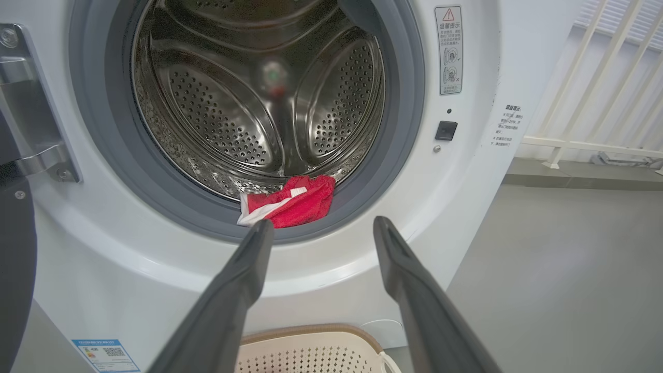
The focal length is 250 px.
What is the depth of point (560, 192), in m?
1.321
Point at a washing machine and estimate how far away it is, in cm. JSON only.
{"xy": [180, 101], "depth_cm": 55.0}
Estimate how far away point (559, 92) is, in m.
1.266
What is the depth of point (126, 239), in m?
0.287
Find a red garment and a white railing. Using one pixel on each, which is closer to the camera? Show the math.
Red garment: pixel (298, 205), depth ≈ 33.0 cm
White railing: pixel (606, 127), depth ≈ 146.9 cm
Comparison: 33.0 < 146.9
Closer: red garment
